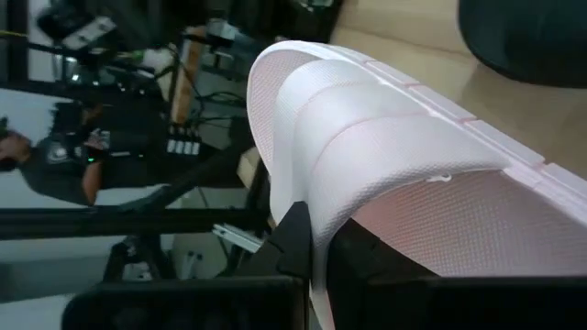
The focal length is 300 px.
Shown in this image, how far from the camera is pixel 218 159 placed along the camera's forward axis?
19.07 inches

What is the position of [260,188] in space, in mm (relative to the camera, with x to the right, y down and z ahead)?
(-61, 52, 593)

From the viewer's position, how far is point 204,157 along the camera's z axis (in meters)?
1.71

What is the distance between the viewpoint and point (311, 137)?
0.362 feet

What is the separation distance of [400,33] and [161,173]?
61.72 inches

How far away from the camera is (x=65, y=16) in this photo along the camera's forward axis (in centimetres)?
24.4

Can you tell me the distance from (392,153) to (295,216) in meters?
0.03

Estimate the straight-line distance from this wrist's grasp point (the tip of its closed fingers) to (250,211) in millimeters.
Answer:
486

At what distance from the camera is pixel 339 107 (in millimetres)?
109

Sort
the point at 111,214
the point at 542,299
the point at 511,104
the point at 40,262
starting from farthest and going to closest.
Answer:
the point at 40,262 → the point at 111,214 → the point at 511,104 → the point at 542,299

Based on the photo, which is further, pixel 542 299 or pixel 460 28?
pixel 460 28

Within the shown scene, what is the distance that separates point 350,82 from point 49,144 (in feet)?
6.07

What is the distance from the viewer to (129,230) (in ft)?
1.51

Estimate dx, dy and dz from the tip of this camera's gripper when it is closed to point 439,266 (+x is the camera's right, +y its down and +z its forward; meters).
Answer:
(0.054, 0.027, 0.021)

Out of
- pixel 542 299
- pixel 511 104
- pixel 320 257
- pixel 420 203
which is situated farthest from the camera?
pixel 511 104

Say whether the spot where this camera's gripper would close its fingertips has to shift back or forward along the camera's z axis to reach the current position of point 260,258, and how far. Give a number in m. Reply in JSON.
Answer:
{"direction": "back", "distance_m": 0.044}

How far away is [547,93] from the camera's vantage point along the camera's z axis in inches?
7.63

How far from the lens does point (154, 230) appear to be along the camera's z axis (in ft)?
1.58

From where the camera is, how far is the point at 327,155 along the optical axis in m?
0.10

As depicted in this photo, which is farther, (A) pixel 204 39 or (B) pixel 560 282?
(A) pixel 204 39

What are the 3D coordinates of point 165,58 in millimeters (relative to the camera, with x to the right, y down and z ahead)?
(-684, -562, 1609)

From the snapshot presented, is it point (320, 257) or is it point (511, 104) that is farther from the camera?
point (511, 104)

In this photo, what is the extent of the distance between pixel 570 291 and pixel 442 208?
0.317 ft

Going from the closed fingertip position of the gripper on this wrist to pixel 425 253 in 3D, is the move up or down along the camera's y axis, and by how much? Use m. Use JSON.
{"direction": "down", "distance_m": 0.022}

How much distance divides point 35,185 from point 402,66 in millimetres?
1779

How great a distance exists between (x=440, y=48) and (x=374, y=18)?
118 mm

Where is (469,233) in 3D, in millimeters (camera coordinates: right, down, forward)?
(74, 30, 123)
